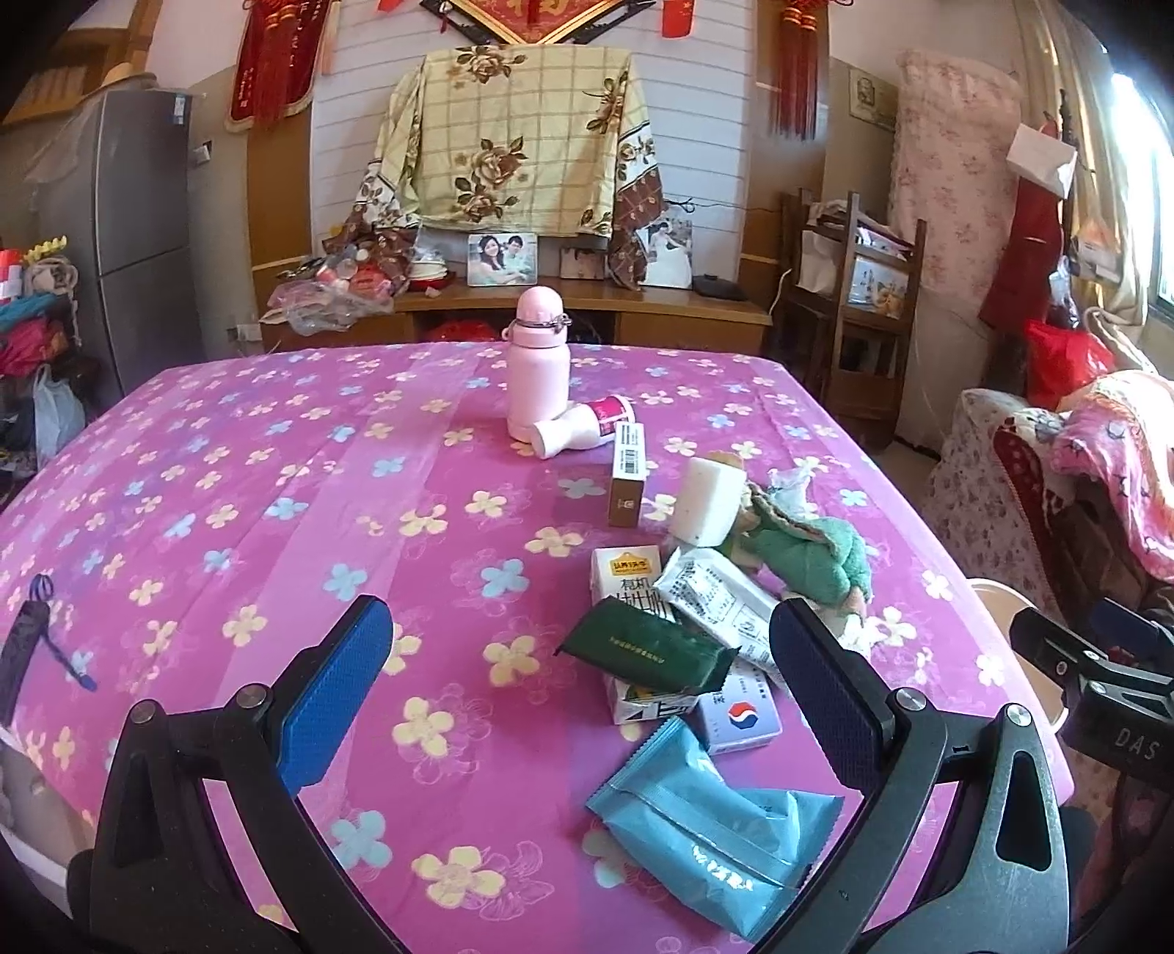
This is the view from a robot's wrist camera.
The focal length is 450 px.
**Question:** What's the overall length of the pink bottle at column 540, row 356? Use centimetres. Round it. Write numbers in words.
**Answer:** Fourteen centimetres.

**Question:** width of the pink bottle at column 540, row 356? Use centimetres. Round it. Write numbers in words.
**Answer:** Six centimetres.

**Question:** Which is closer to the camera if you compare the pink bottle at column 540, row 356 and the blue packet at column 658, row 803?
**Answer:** The blue packet.

